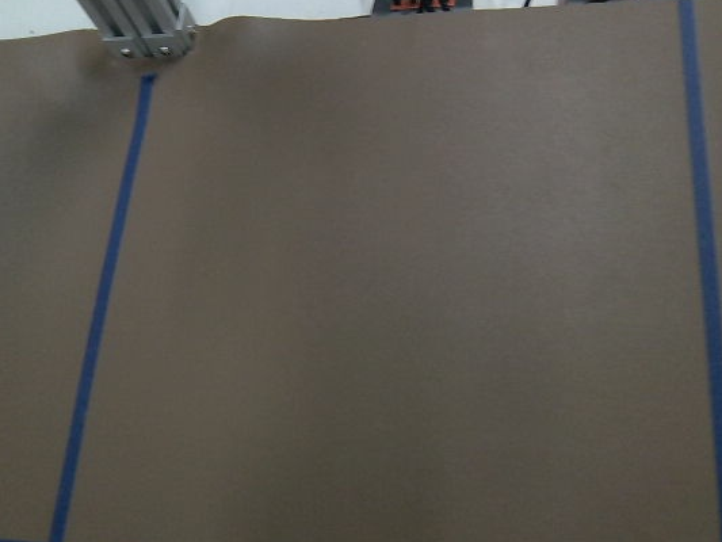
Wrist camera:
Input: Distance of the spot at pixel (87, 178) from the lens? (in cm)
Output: Depth: 47.4 centimeters.
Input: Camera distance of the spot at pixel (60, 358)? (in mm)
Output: The camera is 427 millimeters from the spot at pixel (60, 358).
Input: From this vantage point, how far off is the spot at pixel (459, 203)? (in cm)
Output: Maybe 42.6 centimeters.
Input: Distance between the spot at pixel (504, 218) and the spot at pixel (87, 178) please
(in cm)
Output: Estimated: 31.3 centimeters.
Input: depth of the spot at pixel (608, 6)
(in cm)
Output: Close to 46.2 centimeters.
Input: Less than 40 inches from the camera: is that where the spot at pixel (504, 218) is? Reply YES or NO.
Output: YES
